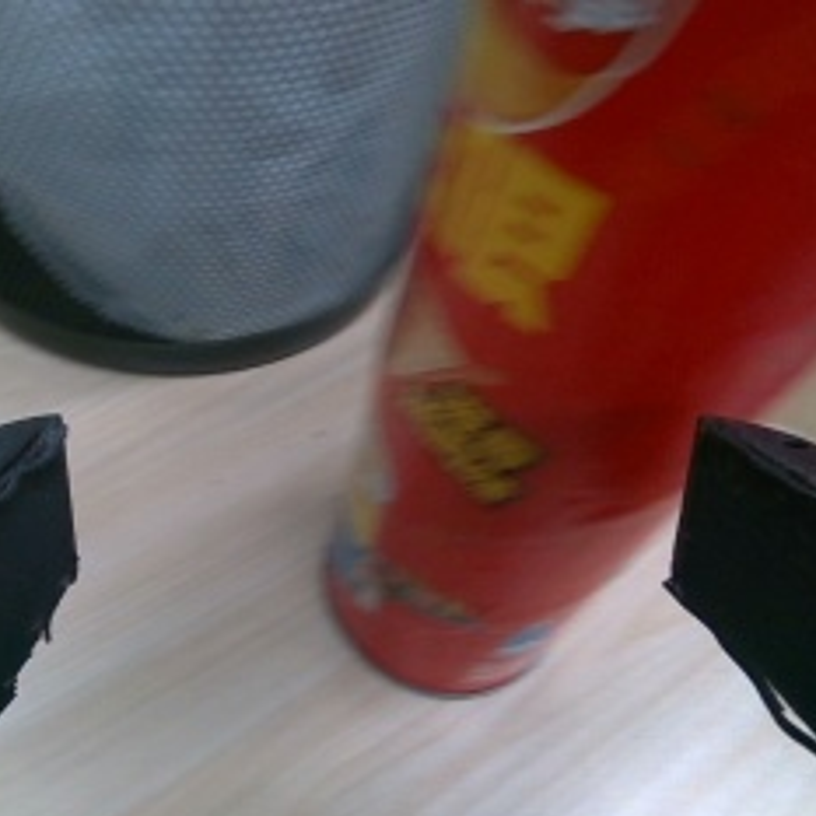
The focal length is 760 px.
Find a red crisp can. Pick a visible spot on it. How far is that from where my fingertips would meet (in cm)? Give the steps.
Where the fingertips would meet: pixel (376, 471), depth: about 11.4 cm
Red crisp can: pixel (625, 334), depth: about 10.1 cm
Ahead = object depth - fingertip depth = 10.1 - 11.4 = -1.3 cm
Right of the fingertips: about 3.2 cm
Down from the fingertips: about -1.9 cm
Straight-line distance = sqrt(ahead^2 + right^2 + down^2) = sqrt((-1.3)^2 + 3.2^2 + (-1.9)^2) = 3.9 cm
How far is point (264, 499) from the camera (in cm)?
23.6
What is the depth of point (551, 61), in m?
0.085
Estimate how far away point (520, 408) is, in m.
0.118
